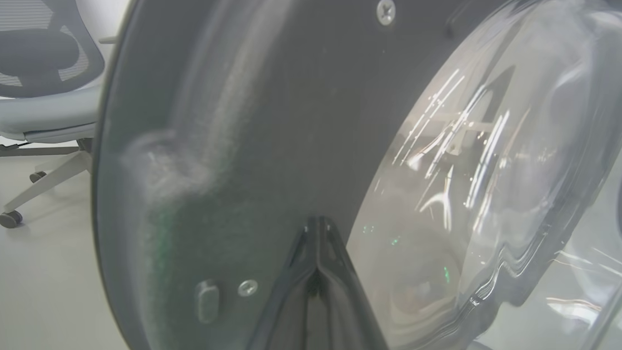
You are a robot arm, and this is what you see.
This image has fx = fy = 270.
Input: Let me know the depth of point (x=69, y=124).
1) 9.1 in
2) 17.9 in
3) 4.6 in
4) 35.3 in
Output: 4
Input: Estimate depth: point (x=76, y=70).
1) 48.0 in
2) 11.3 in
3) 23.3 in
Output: 1
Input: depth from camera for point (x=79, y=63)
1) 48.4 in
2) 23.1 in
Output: 1
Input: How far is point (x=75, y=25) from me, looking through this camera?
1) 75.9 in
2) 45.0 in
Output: 2
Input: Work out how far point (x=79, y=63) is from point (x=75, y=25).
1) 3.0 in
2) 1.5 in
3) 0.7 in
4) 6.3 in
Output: 4
